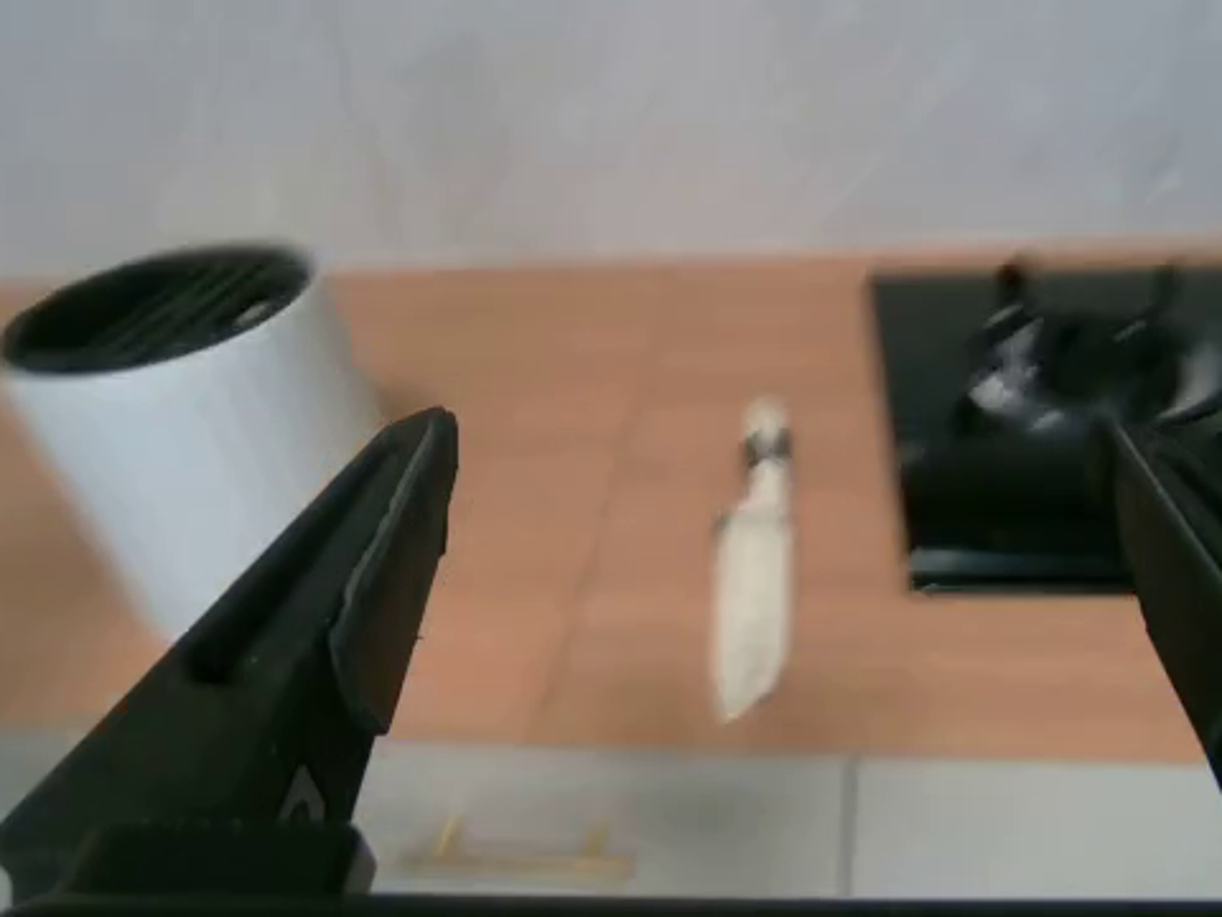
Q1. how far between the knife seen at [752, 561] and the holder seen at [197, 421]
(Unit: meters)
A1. About 0.287 meters, straight-line.

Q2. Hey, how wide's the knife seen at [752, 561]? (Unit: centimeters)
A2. It's about 4.7 centimeters across.

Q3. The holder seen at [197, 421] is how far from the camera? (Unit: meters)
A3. Estimated at 0.374 meters.

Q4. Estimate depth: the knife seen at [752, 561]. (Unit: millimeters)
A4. That's 479 millimeters.

